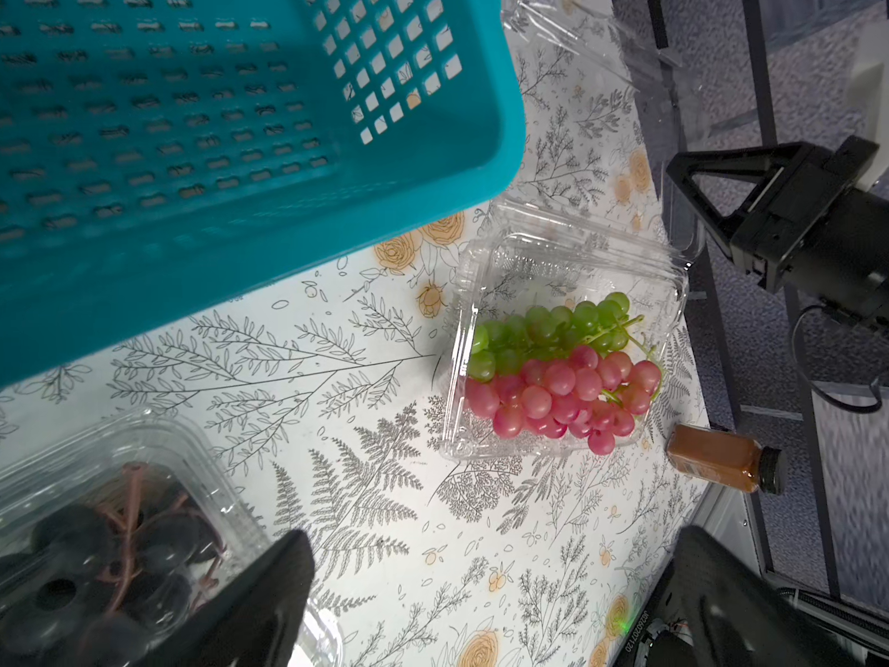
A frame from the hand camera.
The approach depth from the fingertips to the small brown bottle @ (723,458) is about 23.3 cm.
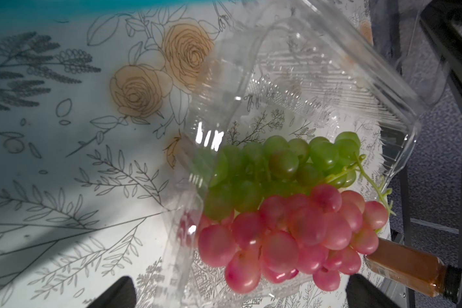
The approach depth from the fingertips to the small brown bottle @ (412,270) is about 14.1 cm.
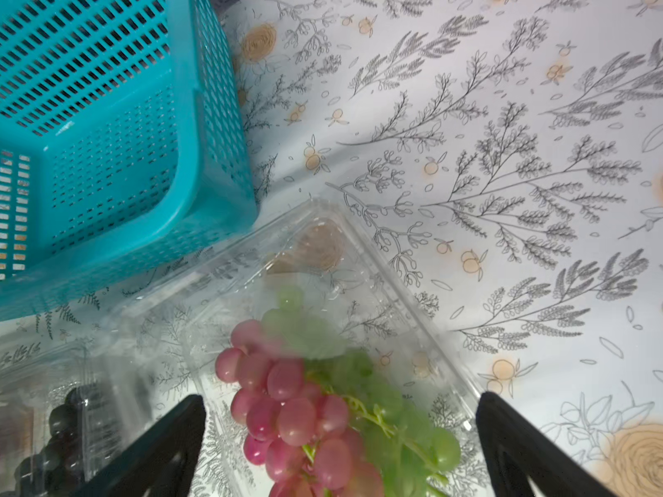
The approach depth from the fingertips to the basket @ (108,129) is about 27.9 cm.
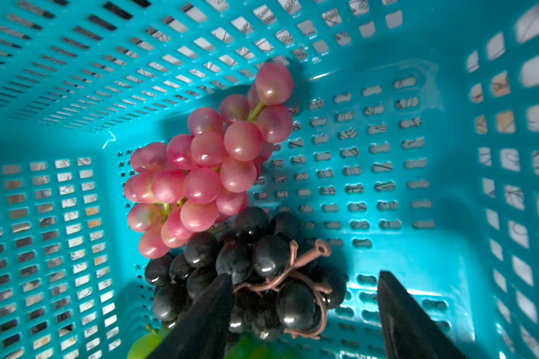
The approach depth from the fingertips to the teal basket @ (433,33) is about 5.3 cm.
